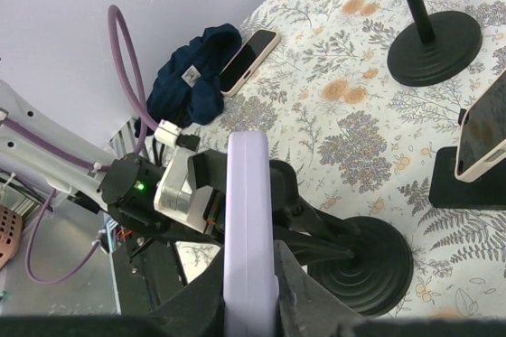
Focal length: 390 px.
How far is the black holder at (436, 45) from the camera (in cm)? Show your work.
Physical span ≈ 10.4 cm
Edge pixels: (402, 31), (482, 41)
Apparent span = √((482 - 402)² + (41 - 31)²) = 81 px
Depth = focal length · physical span / apparent span = 390 · 10.4 / 81 = 50.1 cm
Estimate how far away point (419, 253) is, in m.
0.390
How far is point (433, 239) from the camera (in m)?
0.388
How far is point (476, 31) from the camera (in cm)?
46.1
